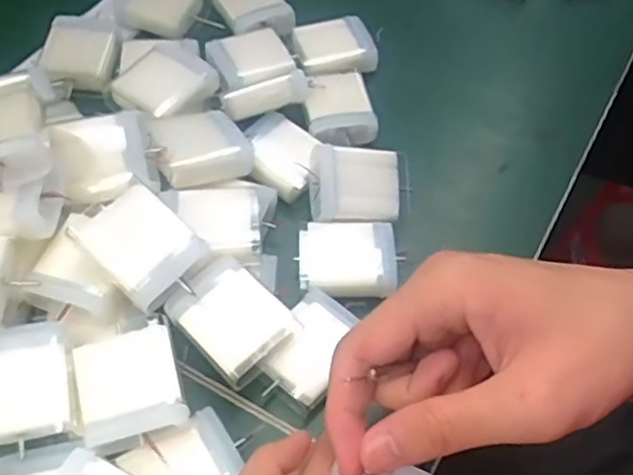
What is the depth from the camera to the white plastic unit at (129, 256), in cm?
29.8
